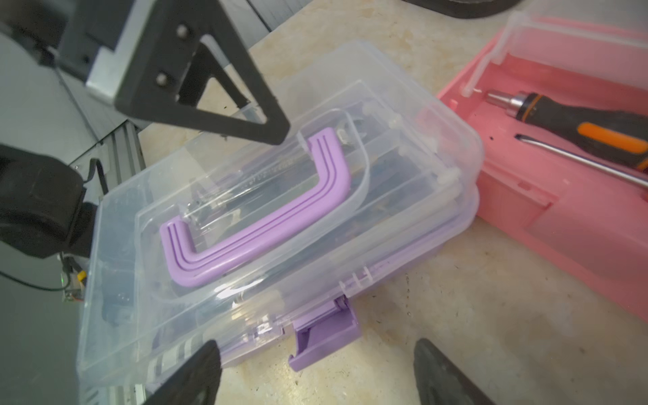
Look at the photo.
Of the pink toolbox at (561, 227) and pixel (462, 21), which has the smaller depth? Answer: the pink toolbox at (561, 227)
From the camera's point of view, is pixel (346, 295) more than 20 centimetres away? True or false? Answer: false
